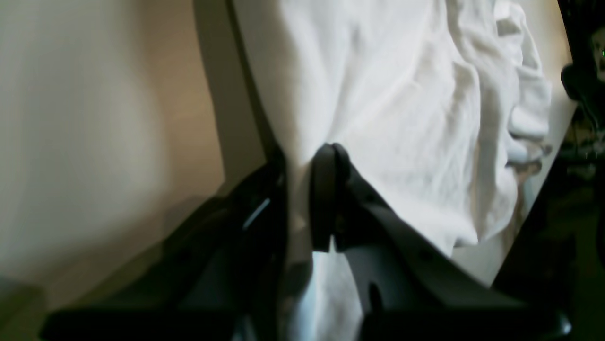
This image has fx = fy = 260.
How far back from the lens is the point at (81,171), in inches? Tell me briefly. In camera coordinates, the point at (81,171) has a depth of 3.2 in.
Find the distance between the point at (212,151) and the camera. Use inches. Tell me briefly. Looking through the camera, the point at (212,151) is about 4.2 in away.
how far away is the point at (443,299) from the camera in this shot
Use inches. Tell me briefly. The distance from the camera to the point at (443,299) is 2.1 in.
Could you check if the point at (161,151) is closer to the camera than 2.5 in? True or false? false
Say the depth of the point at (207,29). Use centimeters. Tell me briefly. Looking through the camera, the point at (207,29) is about 10.7 cm away.
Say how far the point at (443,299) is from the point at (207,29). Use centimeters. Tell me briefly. The 3D distance between the point at (443,299) and the point at (207,29) comes to 12.3 cm.
